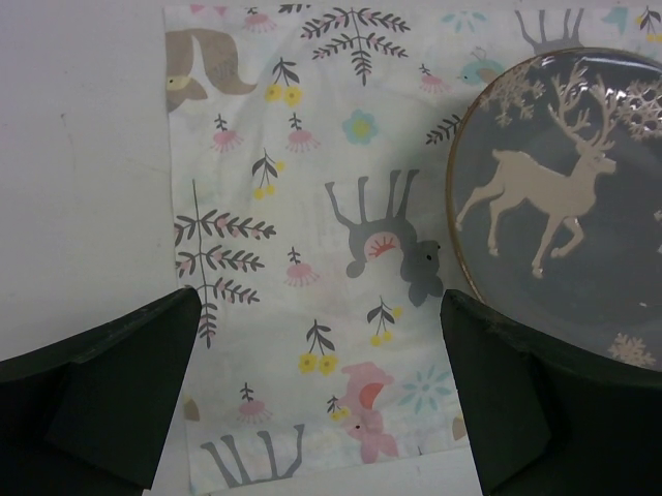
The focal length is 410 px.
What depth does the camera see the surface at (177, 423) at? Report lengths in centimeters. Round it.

27 cm

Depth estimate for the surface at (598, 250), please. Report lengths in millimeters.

314 mm

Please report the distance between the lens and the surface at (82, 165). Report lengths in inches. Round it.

11 in

